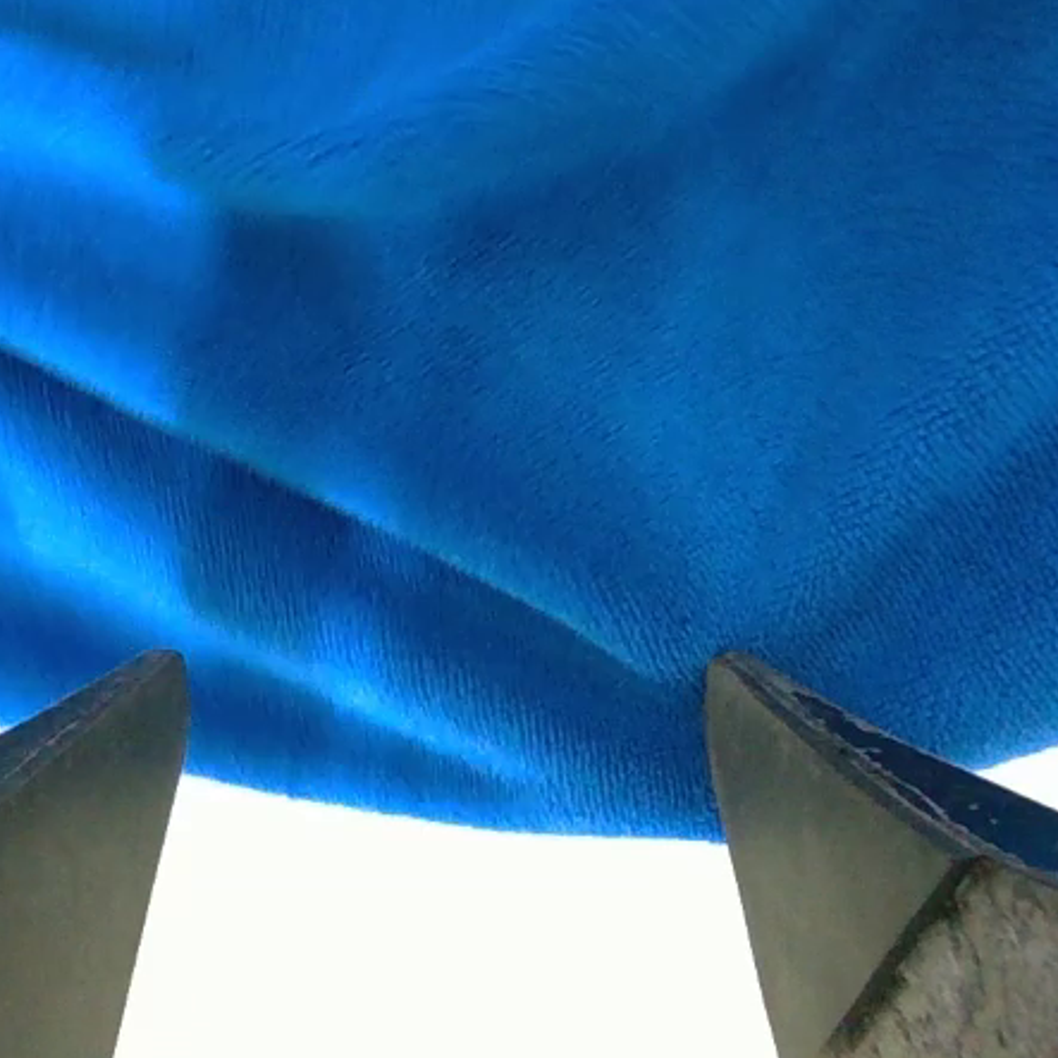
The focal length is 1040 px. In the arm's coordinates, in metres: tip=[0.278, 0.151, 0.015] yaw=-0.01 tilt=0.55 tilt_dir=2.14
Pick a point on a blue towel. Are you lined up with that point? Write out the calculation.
Blue towel: at (450, 337)
Going straight down, the gripper lands at: (455, 648)
Error right in the picture ~ -0.002 m
Error up in the picture ~ 0.046 m
Picture right, in the arm's axes = (cos(yaw), sin(yaw)) = (cos(-0.01), sin(-0.01)) = (1.000, -0.010)
Picture up, in the arm's axes = (-sin(yaw), cos(yaw)) = (0.010, 1.000)
Move = error right * picture right + error up * picture up = -0.002 * (1.000, -0.010) + 0.046 * (0.010, 1.000) = (-0.002, 0.046) m
Goal = tip + move = (0.278, 0.151) + (-0.002, 0.046) = (0.276, 0.197) m
Length of the move = sqrt((-0.002)**2 + 0.046**2) = 0.046 m
Lined up (within 0.02 m)? 0.046 >= 0.02, so no
